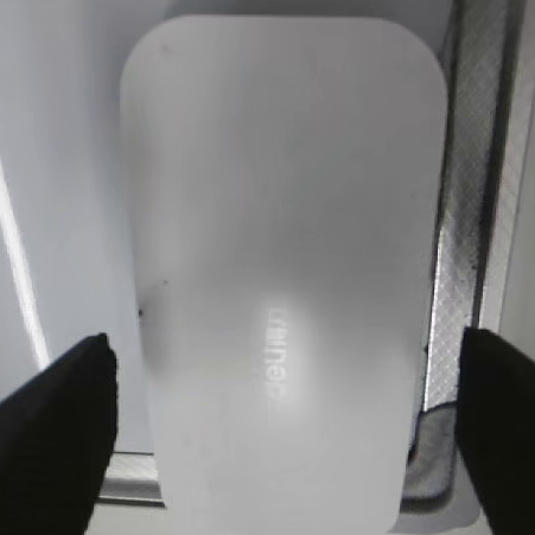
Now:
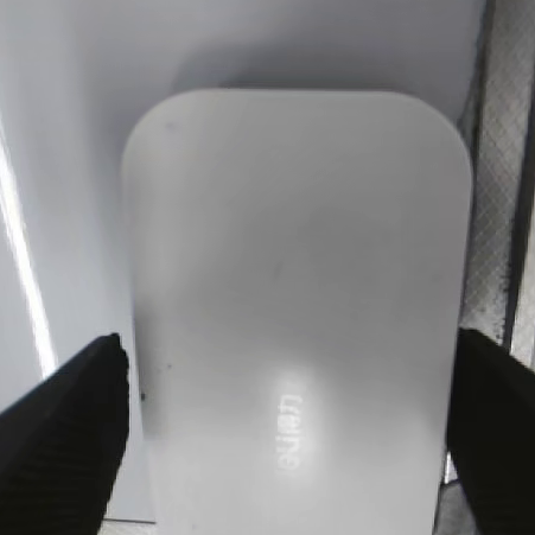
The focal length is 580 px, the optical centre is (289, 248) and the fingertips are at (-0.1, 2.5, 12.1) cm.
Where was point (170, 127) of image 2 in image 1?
[166, 52]
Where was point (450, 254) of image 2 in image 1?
[427, 174]
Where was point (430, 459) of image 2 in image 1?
[406, 391]
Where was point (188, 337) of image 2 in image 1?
[183, 257]
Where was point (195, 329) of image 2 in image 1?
[189, 249]
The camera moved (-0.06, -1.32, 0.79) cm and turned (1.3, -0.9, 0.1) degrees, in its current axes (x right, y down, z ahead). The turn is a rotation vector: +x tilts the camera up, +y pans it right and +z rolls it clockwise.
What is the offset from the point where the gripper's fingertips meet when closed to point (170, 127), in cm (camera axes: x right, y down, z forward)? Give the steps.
In image 1: (166, 52)
Lens distortion: small
With the camera's turn undone = (166, 52) rotated by (-1.3, 0.9, -0.1) degrees = (176, 67)
Shift in y = 67 - 127 = -60 px
Pixels from centre = 67 - 248 = -181 px
Depth = (focal length * move down - pixels from centre * move ahead) / shift = (580 * (-1.32) - (-181) * 0.79) / (-60) = (-765.6 - (-142.99)) / (-60) = -622.61 / (-60) = 10.4 cm
Right of the camera = (x - centre x) * depth / focal length = (170 - 289) * 10.4 / 580 = -2.1 cm
Down from the camera = (y - centre y) * depth / focal length = (127 - 248) * 10.4 / 580 = -2.2 cm
Offset = (right, down, depth) - fingertips = (-2.1, -2.2, 10.4) - (-0.1, 2.5, 12.1) = (-2.0, -4.7, -1.7) cm
Would closing now pinch that exact spot? no
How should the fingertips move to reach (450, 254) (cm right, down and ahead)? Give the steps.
In image 1: (427, 174)
Lens distortion: small
With the camera's turn undone = (427, 174) rotated by (-1.3, 0.9, -0.1) degrees = (436, 187)
Shift in y = 187 - 254 = -67 px
Pixels from centre = 187 - 248 = -61 px
Depth = (focal length * move down - pixels from centre * move ahead) / shift = (580 * (-1.32) - (-61) * 0.79) / (-67) = (-765.6 - (-48.19)) / (-67) = -717.41 / (-67) = 10.7 cm
Right of the camera = (x - centre x) * depth / focal length = (450 - 289) * 10.7 / 580 = 3.0 cm
Down from the camera = (y - centre y) * depth / focal length = (254 - 248) * 10.7 / 580 = 0.1 cm
Offset = (right, down, depth) - fingertips = (3.0, 0.1, 10.7) - (-0.1, 2.5, 12.1) = (3.1, -2.4, -1.4) cm
Would closing now pinch that exact spot? no
